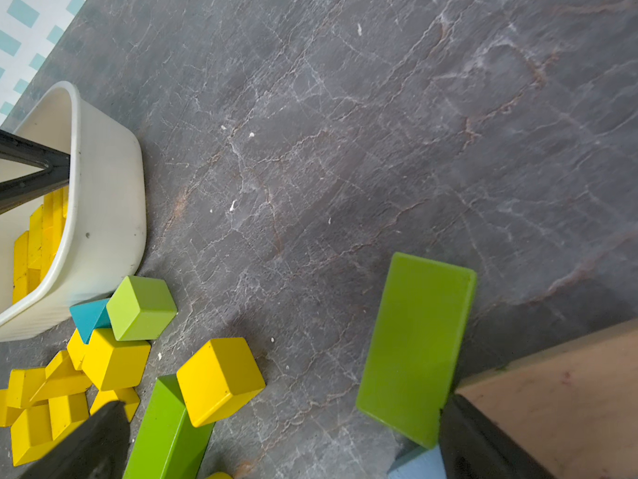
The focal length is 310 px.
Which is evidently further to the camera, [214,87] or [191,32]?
[191,32]

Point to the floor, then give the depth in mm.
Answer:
[422, 119], 164 mm

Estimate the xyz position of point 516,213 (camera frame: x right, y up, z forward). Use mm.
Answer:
(79, 10, 139)

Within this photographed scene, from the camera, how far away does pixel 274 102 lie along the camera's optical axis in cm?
20.9

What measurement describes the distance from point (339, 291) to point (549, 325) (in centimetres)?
8.3

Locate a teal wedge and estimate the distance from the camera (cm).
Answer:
[88, 316], 20.9 cm

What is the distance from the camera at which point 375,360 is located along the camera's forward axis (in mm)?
121

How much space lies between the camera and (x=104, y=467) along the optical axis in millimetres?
76

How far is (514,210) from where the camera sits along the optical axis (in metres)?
0.140

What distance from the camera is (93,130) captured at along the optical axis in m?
0.203

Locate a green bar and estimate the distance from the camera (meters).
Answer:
[168, 441], 0.157 meters

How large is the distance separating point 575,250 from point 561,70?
0.070 metres

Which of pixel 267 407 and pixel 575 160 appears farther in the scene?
pixel 267 407

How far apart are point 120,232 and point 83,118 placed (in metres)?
0.077

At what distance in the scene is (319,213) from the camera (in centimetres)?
17.8

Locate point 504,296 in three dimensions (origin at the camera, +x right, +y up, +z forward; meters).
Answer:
(0.072, -0.021, 0.135)

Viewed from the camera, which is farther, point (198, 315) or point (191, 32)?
point (191, 32)

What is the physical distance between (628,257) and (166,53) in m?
0.341

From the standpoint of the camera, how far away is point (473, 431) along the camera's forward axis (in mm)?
87

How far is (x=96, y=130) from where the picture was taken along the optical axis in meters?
0.207

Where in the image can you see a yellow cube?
[221,380]
